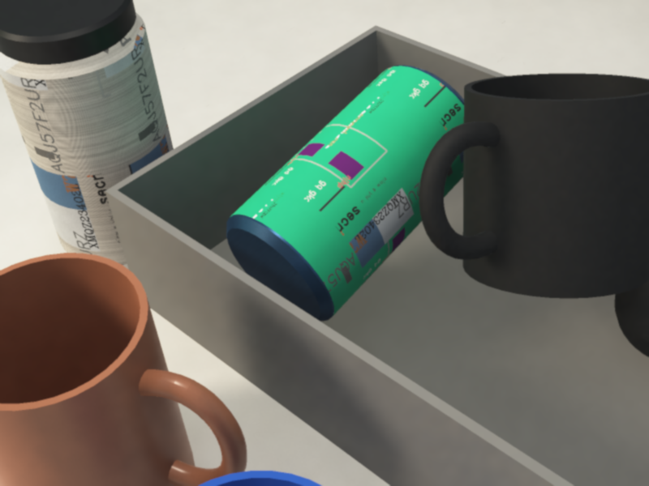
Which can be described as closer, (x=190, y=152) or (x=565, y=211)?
(x=565, y=211)

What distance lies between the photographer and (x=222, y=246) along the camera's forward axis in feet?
1.724

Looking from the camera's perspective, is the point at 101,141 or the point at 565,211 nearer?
the point at 565,211

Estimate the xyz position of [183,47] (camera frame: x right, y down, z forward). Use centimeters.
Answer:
(-10.7, -14.8, 70.3)

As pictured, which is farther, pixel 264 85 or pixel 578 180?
pixel 264 85

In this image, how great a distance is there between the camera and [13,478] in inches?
13.79

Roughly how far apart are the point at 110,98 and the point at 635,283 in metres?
0.258

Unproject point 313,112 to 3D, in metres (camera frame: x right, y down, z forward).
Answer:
(-0.006, -0.076, 0.539)

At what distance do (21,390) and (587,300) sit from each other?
0.907 feet

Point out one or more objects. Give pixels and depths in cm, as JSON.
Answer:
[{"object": "mug", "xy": [110, 412], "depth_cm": 33.7}]

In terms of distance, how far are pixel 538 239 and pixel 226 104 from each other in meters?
0.320

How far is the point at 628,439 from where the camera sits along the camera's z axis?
40.9 cm

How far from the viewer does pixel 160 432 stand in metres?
0.368

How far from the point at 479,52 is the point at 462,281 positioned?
23.8 cm

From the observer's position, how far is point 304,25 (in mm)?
714

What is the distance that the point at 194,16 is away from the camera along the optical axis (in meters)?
0.739

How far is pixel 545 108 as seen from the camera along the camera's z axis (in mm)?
359

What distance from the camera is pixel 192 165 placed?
48.5cm
